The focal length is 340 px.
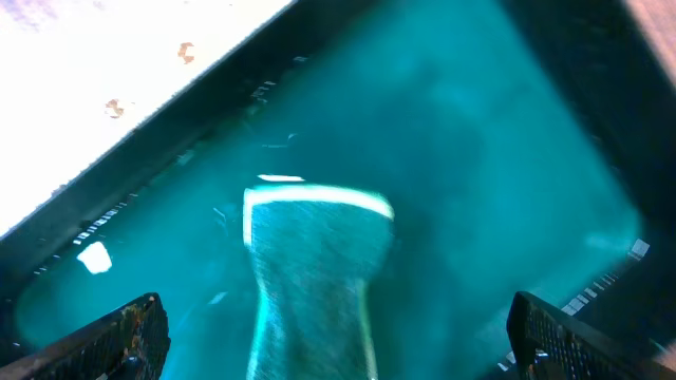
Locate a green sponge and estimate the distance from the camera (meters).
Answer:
(312,263), 0.151 meters

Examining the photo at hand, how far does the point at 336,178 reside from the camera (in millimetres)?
152

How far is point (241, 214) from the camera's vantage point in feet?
0.489

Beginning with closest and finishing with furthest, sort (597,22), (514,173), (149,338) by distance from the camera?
(149,338) < (597,22) < (514,173)

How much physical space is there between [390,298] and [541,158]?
9.6cm

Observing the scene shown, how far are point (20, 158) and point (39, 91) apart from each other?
0.029 metres

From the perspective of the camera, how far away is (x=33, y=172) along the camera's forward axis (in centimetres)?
14.0

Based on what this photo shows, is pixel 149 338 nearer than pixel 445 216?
Yes

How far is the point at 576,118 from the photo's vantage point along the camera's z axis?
158mm

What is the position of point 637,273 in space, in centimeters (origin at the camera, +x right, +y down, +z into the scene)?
(14.0, 3.9, 15.9)

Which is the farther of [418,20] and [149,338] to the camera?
[418,20]

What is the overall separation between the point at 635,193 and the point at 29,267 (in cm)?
26.5

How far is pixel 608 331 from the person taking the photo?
14.8 cm

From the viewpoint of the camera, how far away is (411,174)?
155 millimetres

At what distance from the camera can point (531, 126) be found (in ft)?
0.517

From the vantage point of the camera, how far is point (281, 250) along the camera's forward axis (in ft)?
0.490

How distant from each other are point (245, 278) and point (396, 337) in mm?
75

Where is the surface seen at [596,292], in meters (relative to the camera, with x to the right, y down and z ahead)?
(0.125, 0.049, 0.164)
